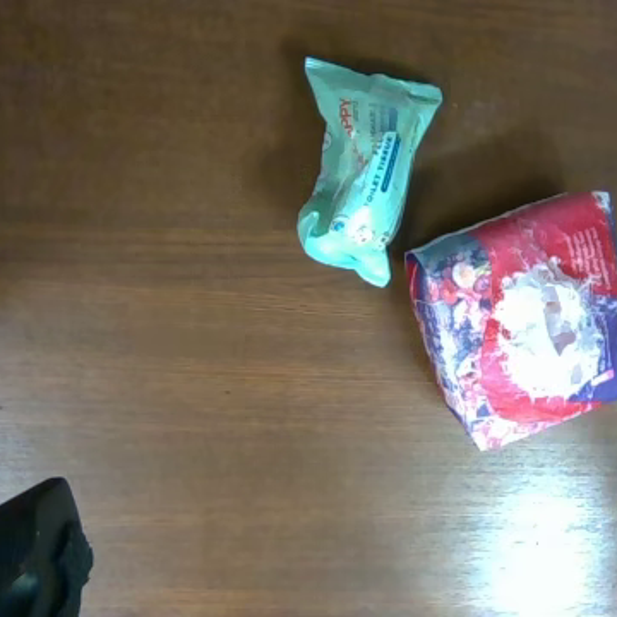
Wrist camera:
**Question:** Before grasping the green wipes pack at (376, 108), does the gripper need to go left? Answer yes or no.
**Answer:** no

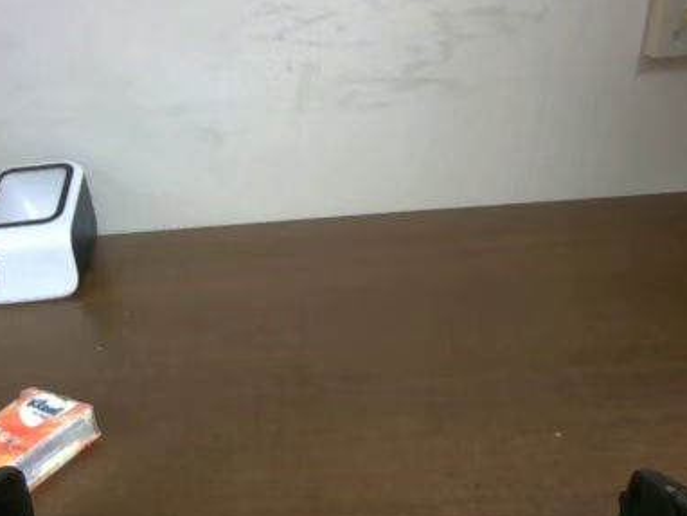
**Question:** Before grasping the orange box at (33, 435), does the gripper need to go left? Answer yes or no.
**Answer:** yes

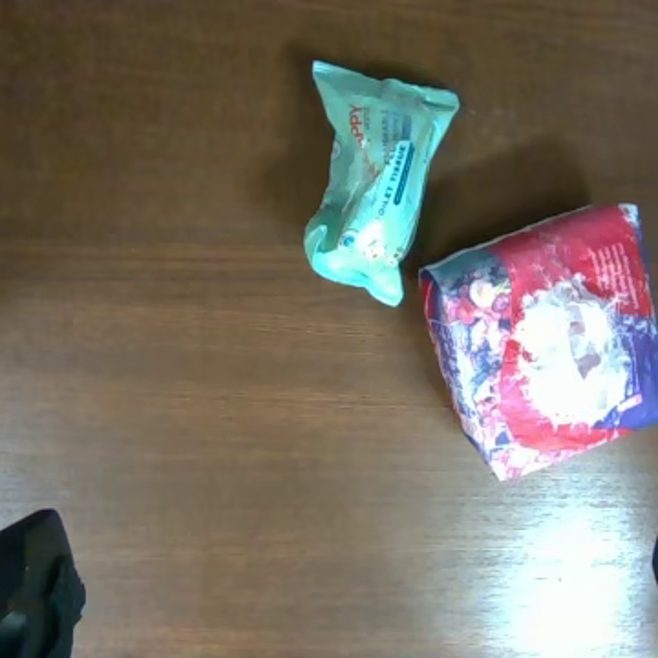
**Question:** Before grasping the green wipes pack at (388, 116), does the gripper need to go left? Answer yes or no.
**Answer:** no

